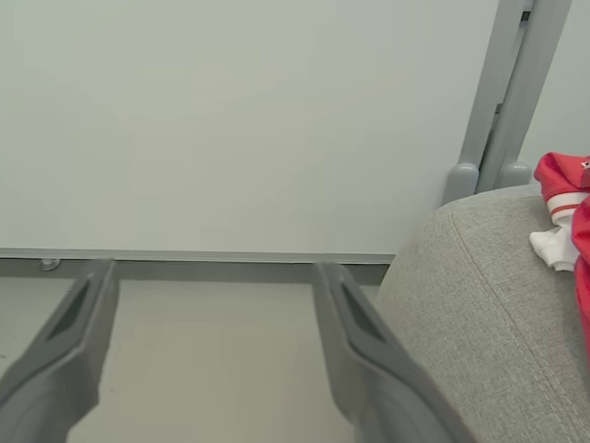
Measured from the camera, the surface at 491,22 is 633 millimeters away.
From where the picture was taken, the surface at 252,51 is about 622 millimeters away.
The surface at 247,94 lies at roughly 650 millimeters from the camera.
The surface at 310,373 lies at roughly 687 millimeters from the camera.
